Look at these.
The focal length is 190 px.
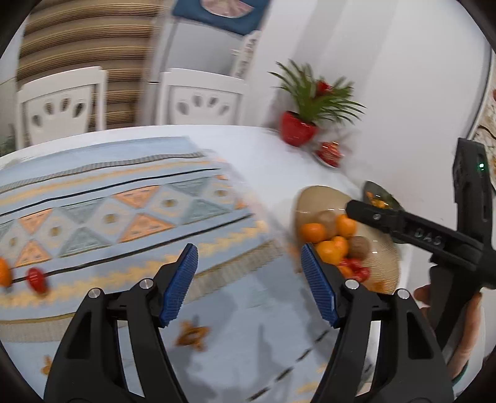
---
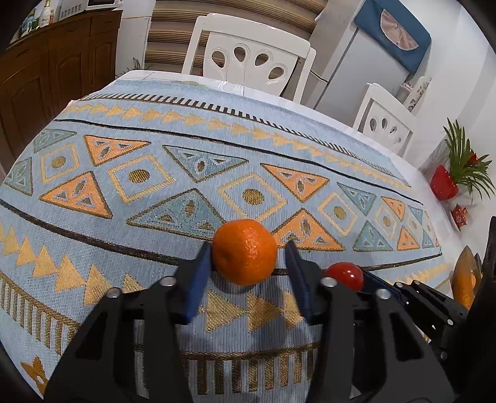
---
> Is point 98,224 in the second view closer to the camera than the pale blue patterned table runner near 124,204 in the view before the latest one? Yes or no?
Yes
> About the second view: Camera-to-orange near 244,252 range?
~0.099 m
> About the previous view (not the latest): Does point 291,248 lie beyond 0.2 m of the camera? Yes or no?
Yes
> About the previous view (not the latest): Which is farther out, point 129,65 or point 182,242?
Point 129,65
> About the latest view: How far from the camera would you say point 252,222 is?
~0.113 m
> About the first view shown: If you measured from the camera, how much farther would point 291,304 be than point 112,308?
~0.178 m
